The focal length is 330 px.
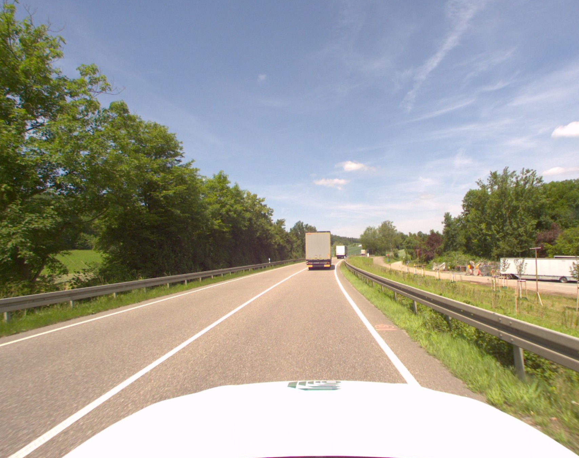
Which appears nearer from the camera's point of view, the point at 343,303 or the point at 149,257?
the point at 343,303

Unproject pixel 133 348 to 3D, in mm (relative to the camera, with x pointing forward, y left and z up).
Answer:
(5726, 2685, -2054)

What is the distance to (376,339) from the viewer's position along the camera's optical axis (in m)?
5.59

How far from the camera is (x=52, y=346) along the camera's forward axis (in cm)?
600

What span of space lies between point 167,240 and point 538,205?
6418 cm

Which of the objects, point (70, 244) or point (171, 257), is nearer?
point (70, 244)

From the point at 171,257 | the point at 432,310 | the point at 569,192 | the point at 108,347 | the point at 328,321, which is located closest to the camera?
the point at 108,347

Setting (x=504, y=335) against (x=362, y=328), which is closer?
(x=504, y=335)

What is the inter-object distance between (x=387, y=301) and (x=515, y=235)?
210ft

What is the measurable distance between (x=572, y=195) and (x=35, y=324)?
8548cm

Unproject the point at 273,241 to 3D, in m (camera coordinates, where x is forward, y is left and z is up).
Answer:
(49.46, 2.32, -1.97)

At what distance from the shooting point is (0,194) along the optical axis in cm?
1463

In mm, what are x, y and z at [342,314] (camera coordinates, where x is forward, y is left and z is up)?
(8191, -1372, -2175)

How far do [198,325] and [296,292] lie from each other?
6590 mm

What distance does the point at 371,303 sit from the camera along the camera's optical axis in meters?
10.1

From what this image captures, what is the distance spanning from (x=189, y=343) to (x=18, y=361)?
2.49m

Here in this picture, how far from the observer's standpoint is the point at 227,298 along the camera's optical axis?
12136mm

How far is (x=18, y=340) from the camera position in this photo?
6.66 metres

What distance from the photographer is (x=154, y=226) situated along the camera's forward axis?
2313cm

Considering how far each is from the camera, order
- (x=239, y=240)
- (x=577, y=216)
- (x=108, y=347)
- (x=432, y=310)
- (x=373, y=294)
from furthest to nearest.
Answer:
1. (x=577, y=216)
2. (x=239, y=240)
3. (x=373, y=294)
4. (x=432, y=310)
5. (x=108, y=347)

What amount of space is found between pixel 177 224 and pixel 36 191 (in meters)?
8.08

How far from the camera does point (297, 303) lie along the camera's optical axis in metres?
10.4

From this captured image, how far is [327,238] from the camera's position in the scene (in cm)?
3252
